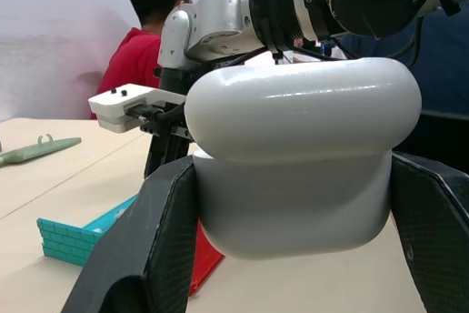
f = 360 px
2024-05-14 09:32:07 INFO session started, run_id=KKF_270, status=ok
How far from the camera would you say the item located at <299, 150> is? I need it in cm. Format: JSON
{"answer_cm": 7.9}
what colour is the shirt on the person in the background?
red
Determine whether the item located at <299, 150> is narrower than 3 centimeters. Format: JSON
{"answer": false}
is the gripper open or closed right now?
closed around an object, not fully shut
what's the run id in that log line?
KKF_270
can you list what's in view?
glossy white rounded object, gripper fingers, robot arm, table, teal item, red item, green item, person
